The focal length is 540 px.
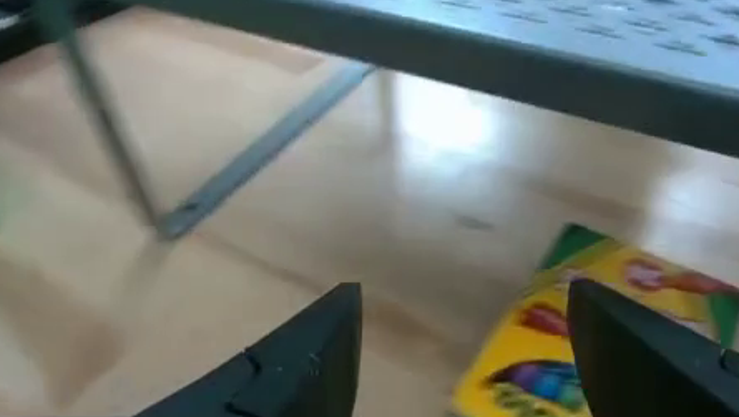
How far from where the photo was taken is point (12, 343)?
0.23 m

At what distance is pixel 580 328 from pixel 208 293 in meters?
0.18

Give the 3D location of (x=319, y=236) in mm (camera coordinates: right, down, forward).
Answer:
(-23, 14, 261)

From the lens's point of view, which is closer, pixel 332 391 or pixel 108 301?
pixel 332 391

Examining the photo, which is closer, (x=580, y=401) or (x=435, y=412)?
(x=580, y=401)

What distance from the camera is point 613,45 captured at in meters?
0.10

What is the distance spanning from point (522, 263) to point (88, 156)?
0.25 m

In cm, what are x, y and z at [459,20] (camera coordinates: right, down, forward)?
(1.9, -3.9, 11.3)

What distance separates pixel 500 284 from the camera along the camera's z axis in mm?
229

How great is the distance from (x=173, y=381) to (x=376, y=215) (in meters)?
0.11

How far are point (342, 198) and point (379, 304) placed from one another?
0.07m

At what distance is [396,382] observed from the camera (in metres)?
0.20

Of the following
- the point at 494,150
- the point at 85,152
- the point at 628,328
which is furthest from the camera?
the point at 85,152

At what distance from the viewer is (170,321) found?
232 mm

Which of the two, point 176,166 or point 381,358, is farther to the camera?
point 176,166

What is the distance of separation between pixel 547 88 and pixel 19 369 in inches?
8.83

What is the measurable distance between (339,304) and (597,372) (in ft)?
0.15

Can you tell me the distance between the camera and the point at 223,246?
26.1cm

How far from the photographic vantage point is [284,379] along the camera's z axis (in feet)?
0.22

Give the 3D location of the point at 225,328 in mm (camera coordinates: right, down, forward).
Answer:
(-58, 49, 227)

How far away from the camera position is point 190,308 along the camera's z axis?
0.24m

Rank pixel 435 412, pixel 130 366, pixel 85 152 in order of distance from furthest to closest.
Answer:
pixel 85 152 → pixel 130 366 → pixel 435 412

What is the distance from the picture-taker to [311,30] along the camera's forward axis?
0.13m
